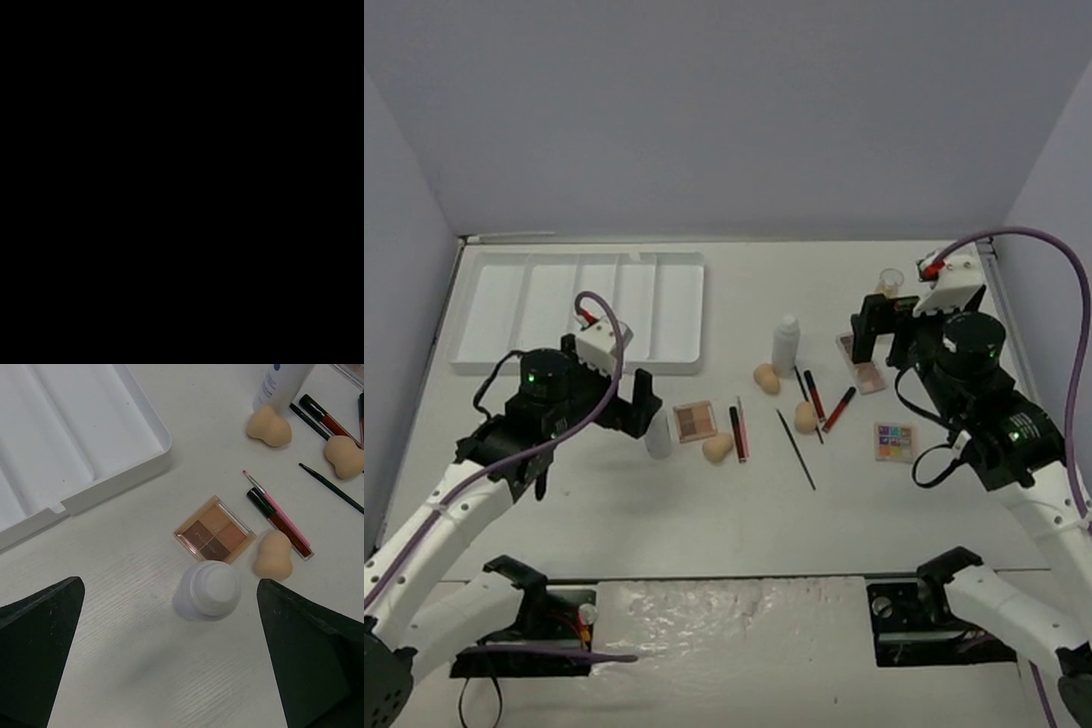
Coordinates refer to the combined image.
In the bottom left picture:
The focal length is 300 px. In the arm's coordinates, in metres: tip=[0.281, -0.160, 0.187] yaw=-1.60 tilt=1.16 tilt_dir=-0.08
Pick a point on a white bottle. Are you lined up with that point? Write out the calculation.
White bottle: pixel (207, 590)
Going straight down, the gripper lands at: (160, 610)
Error right in the image ≈ 0.022 m
Error up in the image ≈ 0.000 m
Image right, in the arm's axes = (cos(yaw), sin(yaw)) = (cos(-1.60), sin(-1.60)) = (-0.029, -1.000)
Image up, in the arm's axes = (-sin(yaw), cos(yaw)) = (1.000, -0.029)
Move = error right × image right + error up × image up = 0.022 × (-0.029, -1.000) + 0.000 × (1.000, -0.029) = (-0.001, -0.022) m
New position = tip + move = (0.281, -0.160) + (-0.001, -0.022) = (0.280, -0.182) m
Distance to move = √((-0.001)² + (-0.022)²) = 0.022 m
Lined up (within 0.02 m)? 0.022 ≥ 0.02, so no
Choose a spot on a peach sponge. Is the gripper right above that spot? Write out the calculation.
Peach sponge: pixel (274, 554)
Going straight down, the gripper lands at: (160, 610)
Error right in the image ≈ 0.115 m
Error up in the image ≈ 0.054 m
Image right, in the arm's axes = (cos(yaw), sin(yaw)) = (cos(-1.60), sin(-1.60)) = (-0.029, -1.000)
Image up, in the arm's axes = (-sin(yaw), cos(yaw)) = (1.000, -0.029)
Move = error right × image right + error up × image up = 0.115 × (-0.029, -1.000) + 0.054 × (1.000, -0.029) = (0.051, -0.117) m
New position = tip + move = (0.281, -0.160) + (0.051, -0.117) = (0.332, -0.277) m
Distance to move = √(0.051² + (-0.117)²) = 0.128 m
Lined up (within 0.02 m)? 0.128 ≥ 0.02, so no
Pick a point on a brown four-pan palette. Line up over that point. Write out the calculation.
Brown four-pan palette: pixel (215, 530)
Going straight down, the gripper lands at: (160, 610)
Error right in the image ≈ 0.058 m
Error up in the image ≈ 0.088 m
Image right, in the arm's axes = (cos(yaw), sin(yaw)) = (cos(-1.60), sin(-1.60)) = (-0.029, -1.000)
Image up, in the arm's axes = (-sin(yaw), cos(yaw)) = (1.000, -0.029)
Move = error right × image right + error up × image up = 0.058 × (-0.029, -1.000) + 0.088 × (1.000, -0.029) = (0.086, -0.061) m
New position = tip + move = (0.281, -0.160) + (0.086, -0.061) = (0.367, -0.221) m
Distance to move = √(0.086² + (-0.061)²) = 0.105 m
Lined up to begin with (within 0.02 m)? 0.105 ≥ 0.02, so no
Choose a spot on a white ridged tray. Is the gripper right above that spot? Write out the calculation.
White ridged tray: pixel (41, 432)
Going straight down, the gripper lands at: (160, 610)
Error right in the image ≈ -0.143 m
Error up in the image ≈ 0.201 m
Image right, in the arm's axes = (cos(yaw), sin(yaw)) = (cos(-1.60), sin(-1.60)) = (-0.029, -1.000)
Image up, in the arm's axes = (-sin(yaw), cos(yaw)) = (1.000, -0.029)
Move = error right × image right + error up × image up = -0.143 × (-0.029, -1.000) + 0.201 × (1.000, -0.029) = (0.205, 0.137) m
New position = tip + move = (0.281, -0.160) + (0.205, 0.137) = (0.486, -0.023) m
Distance to move = √(0.205² + 0.137²) = 0.247 m
Lined up (within 0.02 m)? 0.247 ≥ 0.02, so no
